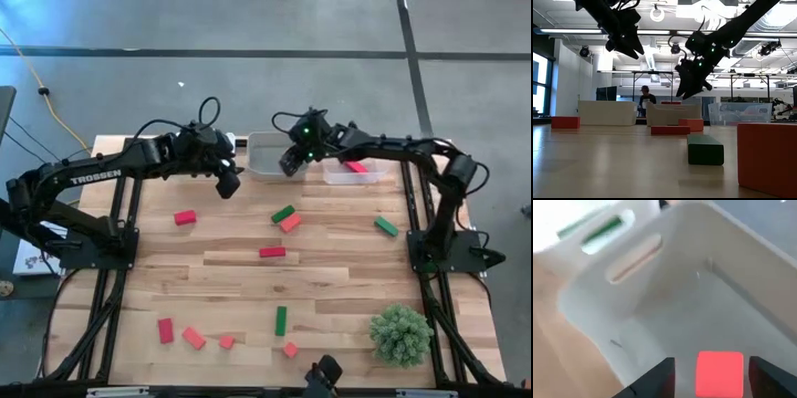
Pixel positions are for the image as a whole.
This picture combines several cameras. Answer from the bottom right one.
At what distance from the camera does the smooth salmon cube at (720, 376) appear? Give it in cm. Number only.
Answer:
14.4
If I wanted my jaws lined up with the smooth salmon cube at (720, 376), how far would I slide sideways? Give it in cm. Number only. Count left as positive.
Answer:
-0.7
